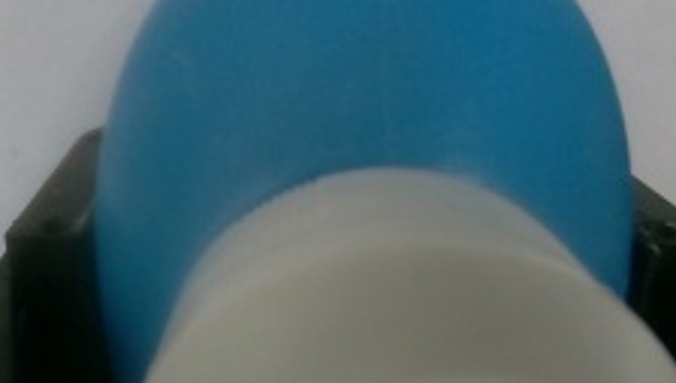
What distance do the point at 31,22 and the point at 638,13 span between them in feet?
0.651

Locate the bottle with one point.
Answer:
[363, 55]

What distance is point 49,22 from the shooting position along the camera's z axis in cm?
20.2

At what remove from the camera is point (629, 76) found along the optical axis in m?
0.229

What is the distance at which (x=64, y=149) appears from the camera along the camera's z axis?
8.49 inches

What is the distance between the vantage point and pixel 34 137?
214mm

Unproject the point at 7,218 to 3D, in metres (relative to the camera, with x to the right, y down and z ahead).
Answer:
(-0.118, 0.010, 0.223)

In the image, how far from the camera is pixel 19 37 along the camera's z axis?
0.202 meters

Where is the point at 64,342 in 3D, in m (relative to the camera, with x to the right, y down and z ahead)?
(-0.038, 0.021, 0.090)

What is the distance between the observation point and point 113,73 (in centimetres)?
20.9

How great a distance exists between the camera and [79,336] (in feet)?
0.296

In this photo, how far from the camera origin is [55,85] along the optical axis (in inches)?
8.22
